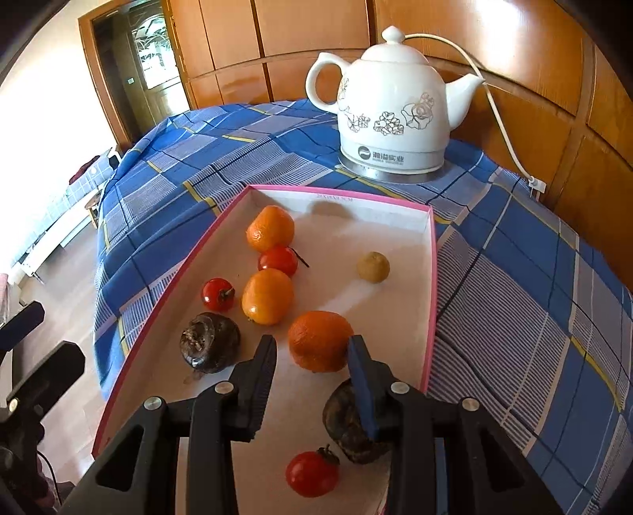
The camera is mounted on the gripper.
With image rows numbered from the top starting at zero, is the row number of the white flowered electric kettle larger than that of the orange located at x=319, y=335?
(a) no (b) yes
(a) no
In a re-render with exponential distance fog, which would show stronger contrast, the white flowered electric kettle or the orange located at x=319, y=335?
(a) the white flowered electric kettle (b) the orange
(b) the orange
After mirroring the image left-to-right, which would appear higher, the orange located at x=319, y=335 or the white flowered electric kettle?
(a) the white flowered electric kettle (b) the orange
(a) the white flowered electric kettle
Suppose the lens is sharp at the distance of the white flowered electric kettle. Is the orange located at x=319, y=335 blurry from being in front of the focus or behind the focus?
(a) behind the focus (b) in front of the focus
(b) in front of the focus
